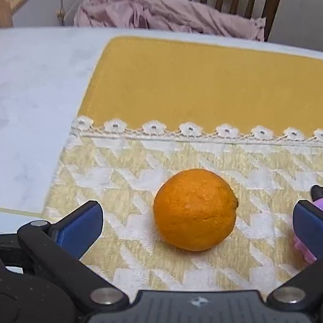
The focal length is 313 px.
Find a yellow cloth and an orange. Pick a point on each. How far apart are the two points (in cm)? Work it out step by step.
Yellow cloth: pixel (268, 89), depth ≈ 36.3 cm
Orange: pixel (195, 209), depth ≈ 18.0 cm
Offset across the image ≈ 12.6 cm
Depth offset = 36.3 − 18.0 = 18.3 cm
Distance = √(offset across the image² + depth offset²) = √(12.6² + 18.3²) = 22.2 cm
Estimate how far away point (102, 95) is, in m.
0.318
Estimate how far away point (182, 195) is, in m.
0.184
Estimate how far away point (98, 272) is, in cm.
18.3
